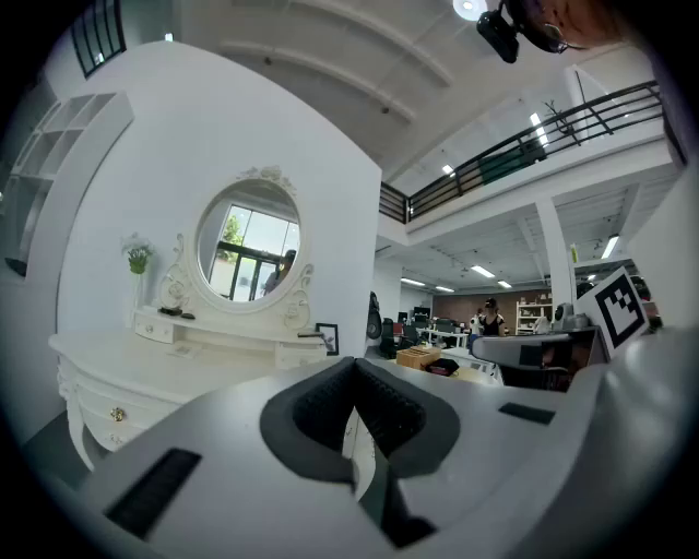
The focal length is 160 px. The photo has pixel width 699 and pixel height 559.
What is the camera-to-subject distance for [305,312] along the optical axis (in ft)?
2.369

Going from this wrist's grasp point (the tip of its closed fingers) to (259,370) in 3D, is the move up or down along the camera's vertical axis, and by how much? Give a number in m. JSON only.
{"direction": "down", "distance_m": 0.253}

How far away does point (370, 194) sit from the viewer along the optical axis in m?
1.041

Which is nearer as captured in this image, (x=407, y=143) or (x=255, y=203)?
(x=255, y=203)

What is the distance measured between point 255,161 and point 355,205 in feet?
2.012

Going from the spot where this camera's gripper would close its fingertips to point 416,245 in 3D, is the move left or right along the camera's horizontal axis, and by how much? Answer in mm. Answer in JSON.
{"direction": "right", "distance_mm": 1383}

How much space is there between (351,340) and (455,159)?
475.6 centimetres

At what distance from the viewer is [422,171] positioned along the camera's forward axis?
13.149ft

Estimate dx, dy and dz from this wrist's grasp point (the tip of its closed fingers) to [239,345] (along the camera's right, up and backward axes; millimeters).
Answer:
(-461, -224, -458)

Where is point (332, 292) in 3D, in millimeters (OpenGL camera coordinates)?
(-97, -76, -840)

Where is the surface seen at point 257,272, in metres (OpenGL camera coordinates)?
(-0.422, 0.022, -0.682)

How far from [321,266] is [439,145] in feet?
15.230

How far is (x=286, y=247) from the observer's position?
29.67 inches

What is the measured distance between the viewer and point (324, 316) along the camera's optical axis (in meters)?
0.805

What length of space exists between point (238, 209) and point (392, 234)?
9.684ft

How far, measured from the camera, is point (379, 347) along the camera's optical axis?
11.308ft

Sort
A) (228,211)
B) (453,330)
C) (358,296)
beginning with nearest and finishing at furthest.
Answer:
1. (228,211)
2. (358,296)
3. (453,330)

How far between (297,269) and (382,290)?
3628mm

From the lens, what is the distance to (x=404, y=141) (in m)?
3.534

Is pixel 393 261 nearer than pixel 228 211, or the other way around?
pixel 228 211

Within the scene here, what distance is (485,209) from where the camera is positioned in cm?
192.8

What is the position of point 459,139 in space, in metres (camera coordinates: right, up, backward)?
(2.462, 3.163, -2.696)

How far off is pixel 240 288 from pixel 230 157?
0.652 m

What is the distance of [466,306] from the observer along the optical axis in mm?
4753

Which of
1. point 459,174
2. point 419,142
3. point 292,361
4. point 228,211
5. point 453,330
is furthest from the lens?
point 453,330

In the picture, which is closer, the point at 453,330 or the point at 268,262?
the point at 268,262

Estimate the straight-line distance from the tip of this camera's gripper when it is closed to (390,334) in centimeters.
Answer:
375.6
